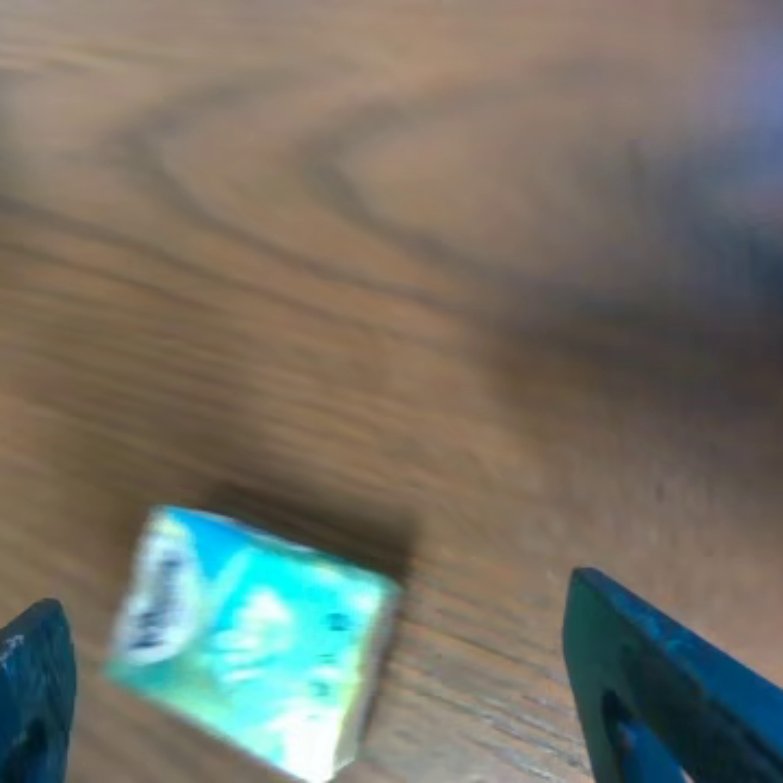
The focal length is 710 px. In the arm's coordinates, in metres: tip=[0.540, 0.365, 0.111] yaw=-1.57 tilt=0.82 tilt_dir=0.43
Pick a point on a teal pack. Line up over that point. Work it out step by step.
Teal pack: pixel (251, 631)
Spot straight below the gripper: (467, 628)
Gap right in the picture ≈ -0.051 m
Gap up in the picture ≈ -0.001 m
Picture right, in the arm's axes = (cos(yaw), sin(yaw)) = (cos(-1.57), sin(-1.57)) = (0.001, -1.000)
Picture up, in the arm's axes = (-sin(yaw), cos(yaw)) = (1.000, 0.001)
Move = gap right × picture right + gap up × picture up = -0.051 × (0.001, -1.000) + (-0.001) × (1.000, 0.001) = (-0.001, 0.051) m
Goal = tip + move = (0.540, 0.365) + (-0.001, 0.051) = (0.539, 0.416) m
Length of the move = √((-0.001)² + 0.051²) = 0.051 m
Lined up before the move (within 0.02 m)? 0.051 ≥ 0.02, so no
